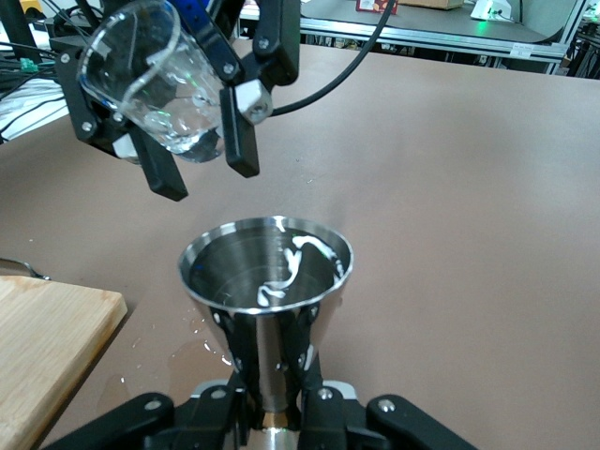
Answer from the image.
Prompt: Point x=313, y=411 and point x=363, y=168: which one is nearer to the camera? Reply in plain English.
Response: Of the two, point x=313, y=411 and point x=363, y=168, the one nearest the camera is point x=313, y=411.

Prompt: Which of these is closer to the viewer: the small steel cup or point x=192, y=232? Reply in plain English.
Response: Of the small steel cup and point x=192, y=232, nearest the camera position is the small steel cup.

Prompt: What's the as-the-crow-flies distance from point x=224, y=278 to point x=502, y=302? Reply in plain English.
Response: Taking depth into account, point x=224, y=278 and point x=502, y=302 are 265 mm apart.

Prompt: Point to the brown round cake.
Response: I don't see the brown round cake anywhere in the frame.

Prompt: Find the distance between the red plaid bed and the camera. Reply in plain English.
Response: I can't see the red plaid bed here.

